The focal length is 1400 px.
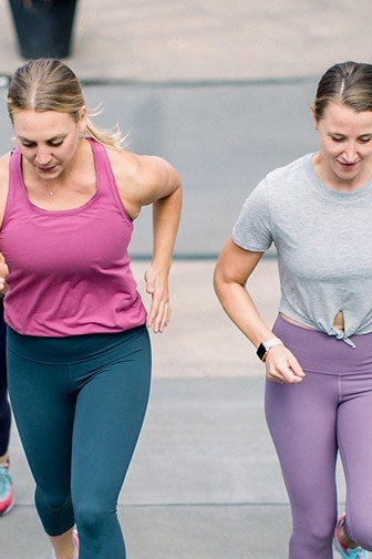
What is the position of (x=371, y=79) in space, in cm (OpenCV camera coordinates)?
(45, -48, 340)

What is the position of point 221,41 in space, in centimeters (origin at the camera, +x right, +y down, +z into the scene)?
(32, -216, 1272)

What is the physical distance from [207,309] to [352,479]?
366 centimetres

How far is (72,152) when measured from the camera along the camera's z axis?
345 cm

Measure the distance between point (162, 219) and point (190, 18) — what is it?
995 cm

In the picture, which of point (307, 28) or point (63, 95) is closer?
point (63, 95)

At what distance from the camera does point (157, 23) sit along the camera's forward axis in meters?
13.4

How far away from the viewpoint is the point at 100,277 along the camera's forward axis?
356cm

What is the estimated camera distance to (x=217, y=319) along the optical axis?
23.3 feet

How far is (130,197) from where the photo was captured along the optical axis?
364 centimetres

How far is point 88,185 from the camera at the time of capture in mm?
3559

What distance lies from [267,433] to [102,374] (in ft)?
6.25

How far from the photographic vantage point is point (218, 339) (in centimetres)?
687

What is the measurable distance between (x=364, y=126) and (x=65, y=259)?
0.81m

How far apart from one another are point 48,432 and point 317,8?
35.6ft

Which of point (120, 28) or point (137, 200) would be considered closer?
point (137, 200)

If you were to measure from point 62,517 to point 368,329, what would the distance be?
3.49ft

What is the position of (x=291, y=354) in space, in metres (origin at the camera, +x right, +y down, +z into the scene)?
(0.27, 0.19, 3.53)

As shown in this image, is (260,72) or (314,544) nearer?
(314,544)

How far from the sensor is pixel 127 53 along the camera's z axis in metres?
12.3

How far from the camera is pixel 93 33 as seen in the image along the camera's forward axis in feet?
42.7
